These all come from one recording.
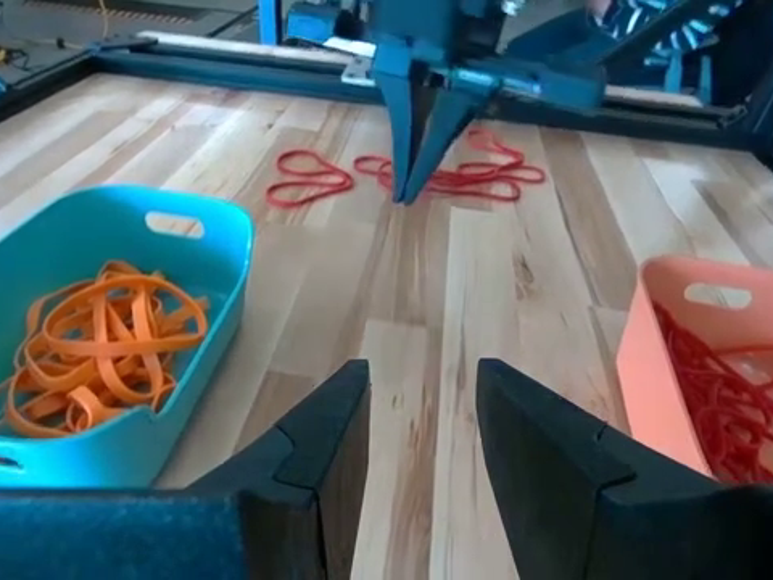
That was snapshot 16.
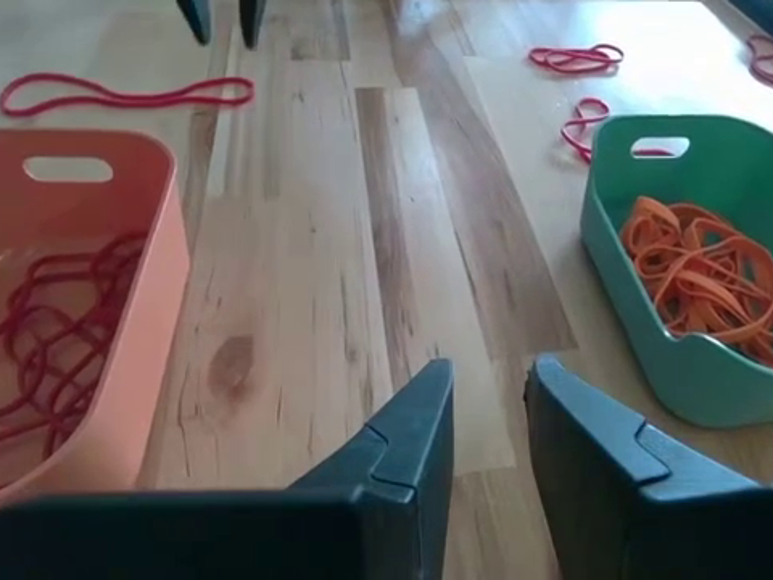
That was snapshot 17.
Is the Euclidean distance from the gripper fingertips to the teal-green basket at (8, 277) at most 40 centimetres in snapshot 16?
Yes

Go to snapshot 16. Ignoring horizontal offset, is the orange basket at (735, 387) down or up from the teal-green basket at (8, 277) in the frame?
Down

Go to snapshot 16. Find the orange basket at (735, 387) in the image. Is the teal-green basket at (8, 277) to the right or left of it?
Left

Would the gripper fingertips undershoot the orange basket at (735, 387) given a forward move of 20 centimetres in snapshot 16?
No

